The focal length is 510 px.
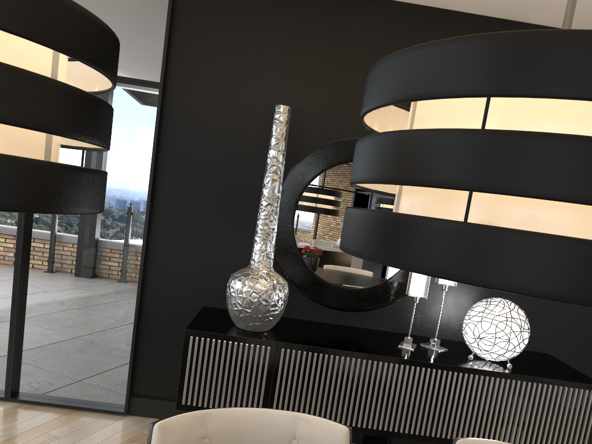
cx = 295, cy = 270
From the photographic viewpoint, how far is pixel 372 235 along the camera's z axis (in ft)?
2.11

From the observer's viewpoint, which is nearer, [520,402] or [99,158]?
[520,402]

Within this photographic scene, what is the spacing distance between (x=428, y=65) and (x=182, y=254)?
2.72 metres

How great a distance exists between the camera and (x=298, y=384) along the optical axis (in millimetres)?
2666

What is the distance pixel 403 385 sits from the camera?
2.67 metres

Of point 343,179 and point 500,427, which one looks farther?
point 343,179

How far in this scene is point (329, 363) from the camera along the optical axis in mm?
2648

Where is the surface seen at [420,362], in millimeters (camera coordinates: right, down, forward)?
(648, 480, 2668)

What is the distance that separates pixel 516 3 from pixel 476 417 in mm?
2266

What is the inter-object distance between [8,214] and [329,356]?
211cm

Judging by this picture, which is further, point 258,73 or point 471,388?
point 258,73

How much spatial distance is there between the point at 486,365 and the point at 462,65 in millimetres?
2498

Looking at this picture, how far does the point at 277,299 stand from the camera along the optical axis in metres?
2.70

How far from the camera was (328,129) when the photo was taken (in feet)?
10.1

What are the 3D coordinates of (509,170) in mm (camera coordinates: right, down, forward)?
(216, -102, 518)

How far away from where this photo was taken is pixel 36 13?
1.89 feet

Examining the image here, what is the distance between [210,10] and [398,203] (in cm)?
272

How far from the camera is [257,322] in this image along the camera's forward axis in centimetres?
271

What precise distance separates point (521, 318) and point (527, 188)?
244 centimetres

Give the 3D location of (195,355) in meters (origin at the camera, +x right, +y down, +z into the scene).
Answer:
(-0.52, 0.43, 2.62)

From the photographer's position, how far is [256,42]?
3.00 meters
